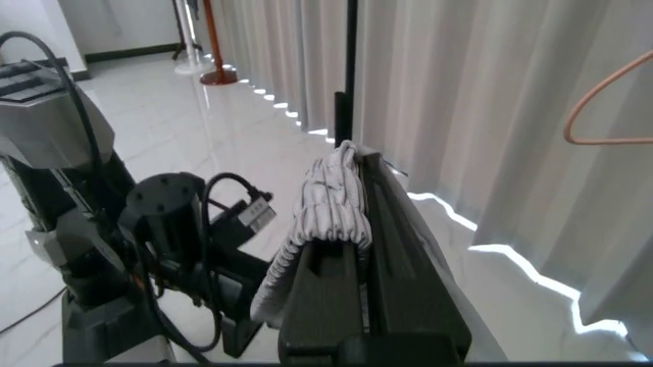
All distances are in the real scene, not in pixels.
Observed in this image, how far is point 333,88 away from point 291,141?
0.440 metres

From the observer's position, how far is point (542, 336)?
3.413ft

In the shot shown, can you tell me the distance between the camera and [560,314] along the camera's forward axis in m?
1.100

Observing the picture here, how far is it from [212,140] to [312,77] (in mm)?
771

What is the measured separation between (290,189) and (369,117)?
55.8 centimetres

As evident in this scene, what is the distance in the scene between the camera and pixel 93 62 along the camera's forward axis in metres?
3.746

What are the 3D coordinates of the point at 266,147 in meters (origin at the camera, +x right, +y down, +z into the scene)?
(-0.355, -0.226, 2.056)

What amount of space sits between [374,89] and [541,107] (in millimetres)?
794

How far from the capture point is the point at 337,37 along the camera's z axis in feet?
5.579

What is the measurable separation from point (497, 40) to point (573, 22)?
0.737 ft

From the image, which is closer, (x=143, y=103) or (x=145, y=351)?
(x=145, y=351)

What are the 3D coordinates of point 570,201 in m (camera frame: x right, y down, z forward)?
(0.795, 0.057, 1.058)

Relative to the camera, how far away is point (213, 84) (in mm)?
3033

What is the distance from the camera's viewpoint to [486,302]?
1.144 metres

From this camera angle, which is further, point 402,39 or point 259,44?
point 259,44

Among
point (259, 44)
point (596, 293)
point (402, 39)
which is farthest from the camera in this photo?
point (259, 44)

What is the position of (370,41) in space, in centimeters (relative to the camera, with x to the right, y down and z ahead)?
(21.8, -66.7, 154.8)

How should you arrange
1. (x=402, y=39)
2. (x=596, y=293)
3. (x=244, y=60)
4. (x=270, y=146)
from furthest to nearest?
1. (x=244, y=60)
2. (x=270, y=146)
3. (x=402, y=39)
4. (x=596, y=293)

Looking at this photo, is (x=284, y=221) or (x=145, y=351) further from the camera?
(x=284, y=221)

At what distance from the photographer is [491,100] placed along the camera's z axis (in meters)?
1.180

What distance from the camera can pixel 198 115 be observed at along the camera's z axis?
251.1cm

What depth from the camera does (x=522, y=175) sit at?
45.72 inches

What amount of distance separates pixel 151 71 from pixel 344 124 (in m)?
3.394
